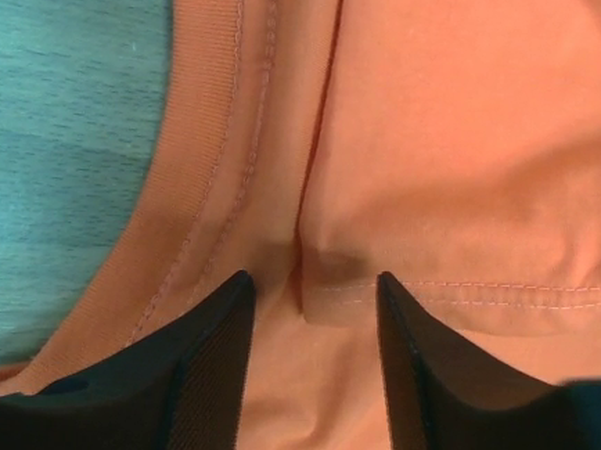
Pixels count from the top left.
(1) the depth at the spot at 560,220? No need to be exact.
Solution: 6 inches
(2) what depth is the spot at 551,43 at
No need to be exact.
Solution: 6 inches
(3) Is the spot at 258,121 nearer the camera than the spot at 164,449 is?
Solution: No
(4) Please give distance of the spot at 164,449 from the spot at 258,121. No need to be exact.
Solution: 4 inches
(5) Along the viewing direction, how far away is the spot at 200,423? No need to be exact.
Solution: 3 inches
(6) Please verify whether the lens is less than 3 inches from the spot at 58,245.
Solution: No
